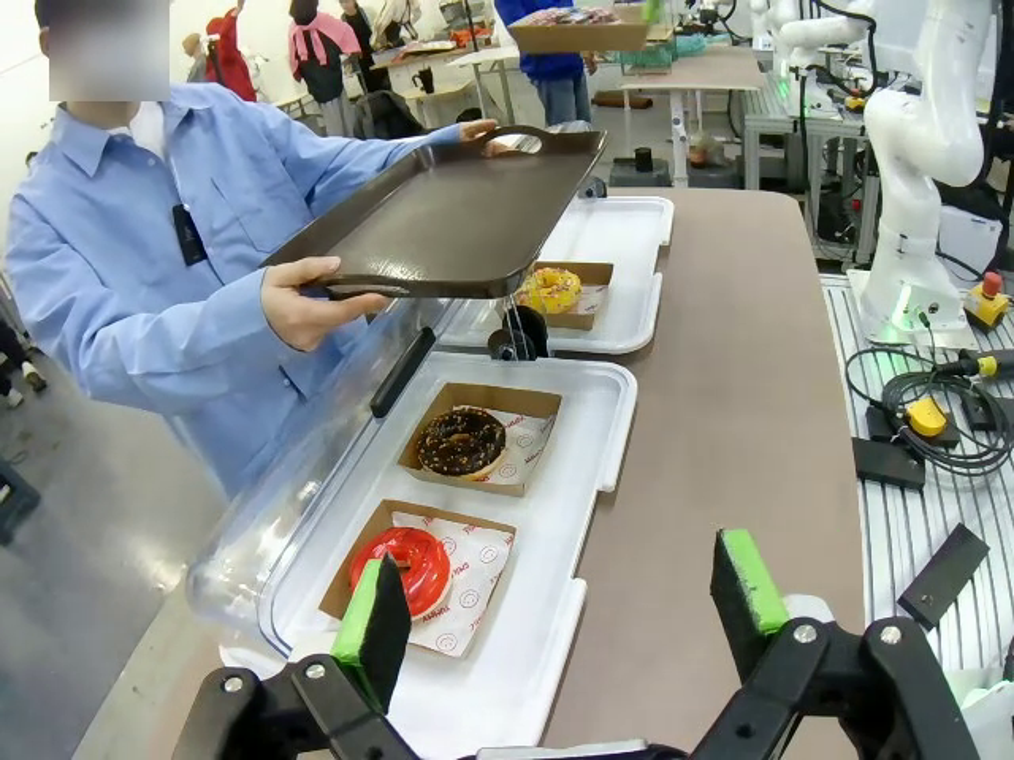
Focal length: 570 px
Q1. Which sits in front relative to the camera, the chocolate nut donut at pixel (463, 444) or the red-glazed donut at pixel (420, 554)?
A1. The red-glazed donut

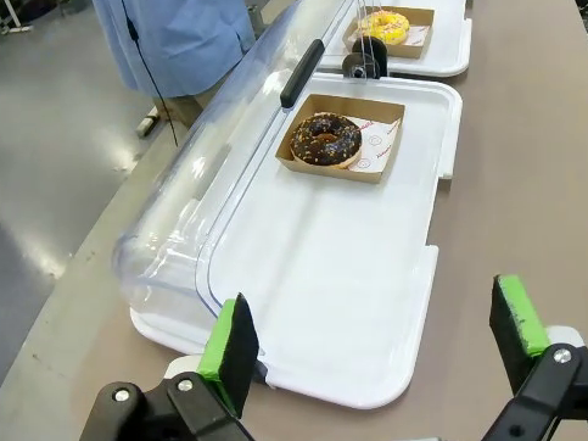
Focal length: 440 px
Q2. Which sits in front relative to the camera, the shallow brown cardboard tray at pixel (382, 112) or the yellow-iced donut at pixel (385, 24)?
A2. The shallow brown cardboard tray

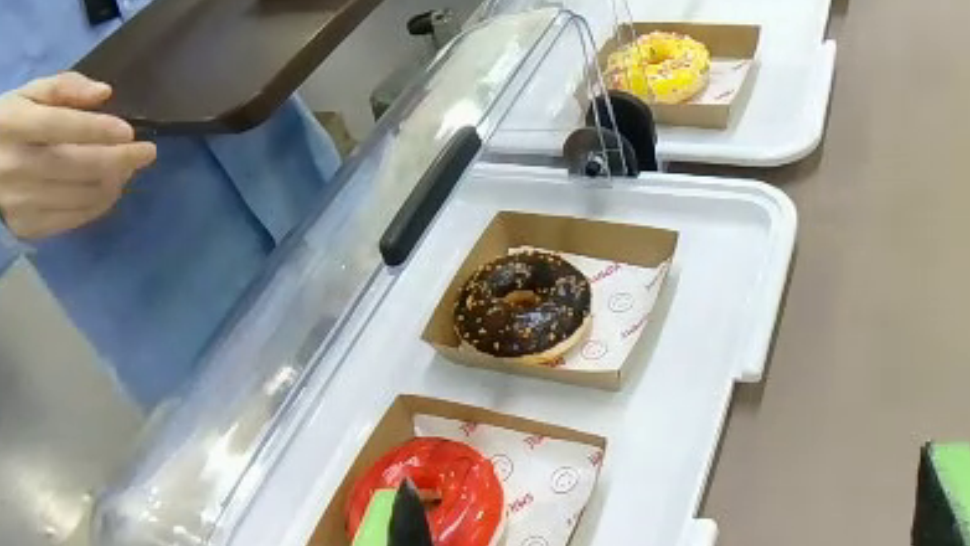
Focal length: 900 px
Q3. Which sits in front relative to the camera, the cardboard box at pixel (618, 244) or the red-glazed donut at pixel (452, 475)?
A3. The red-glazed donut

